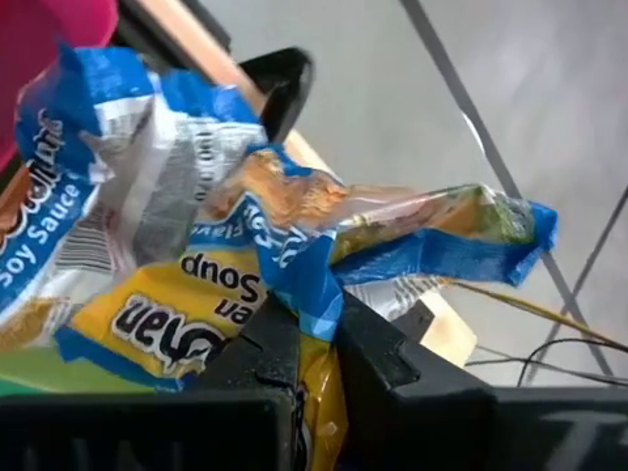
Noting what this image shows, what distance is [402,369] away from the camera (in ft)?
0.215

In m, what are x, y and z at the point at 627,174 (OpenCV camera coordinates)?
(1.842, -0.359, 2.655)

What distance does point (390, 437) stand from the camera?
0.061 m

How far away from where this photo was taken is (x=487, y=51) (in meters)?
1.763

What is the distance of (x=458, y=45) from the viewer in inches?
65.11

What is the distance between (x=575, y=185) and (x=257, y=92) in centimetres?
249.1

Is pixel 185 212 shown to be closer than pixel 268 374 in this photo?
No

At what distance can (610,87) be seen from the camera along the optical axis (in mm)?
2420

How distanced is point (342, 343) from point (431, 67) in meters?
1.661

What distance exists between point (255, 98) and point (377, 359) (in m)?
0.211

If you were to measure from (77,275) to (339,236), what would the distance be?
0.276 feet

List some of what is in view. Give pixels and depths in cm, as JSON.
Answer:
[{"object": "blue-and-yellow noodle packet", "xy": [164, 270], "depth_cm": 11.9}]

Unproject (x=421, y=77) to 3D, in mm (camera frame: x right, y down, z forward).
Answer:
(379, -559, 1541)

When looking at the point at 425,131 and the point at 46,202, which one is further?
the point at 425,131

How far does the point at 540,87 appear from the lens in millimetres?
2023

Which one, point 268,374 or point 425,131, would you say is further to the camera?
point 425,131

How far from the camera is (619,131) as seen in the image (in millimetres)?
2538

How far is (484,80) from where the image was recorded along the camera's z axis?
5.807ft
